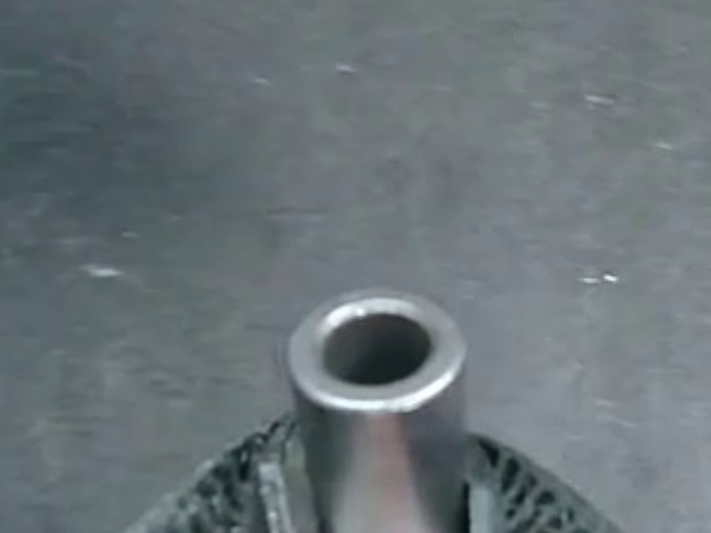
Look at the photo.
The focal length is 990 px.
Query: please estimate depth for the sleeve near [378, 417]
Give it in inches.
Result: approximately 4.0 inches
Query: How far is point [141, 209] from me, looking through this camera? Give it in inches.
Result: approximately 7.3 inches
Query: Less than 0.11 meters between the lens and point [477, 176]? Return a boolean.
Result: false
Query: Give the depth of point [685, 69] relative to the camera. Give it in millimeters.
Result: approximately 185 millimeters
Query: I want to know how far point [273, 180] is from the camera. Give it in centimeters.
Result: approximately 18.5 centimeters
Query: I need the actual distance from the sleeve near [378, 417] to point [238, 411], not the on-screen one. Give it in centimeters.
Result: approximately 9.3 centimeters
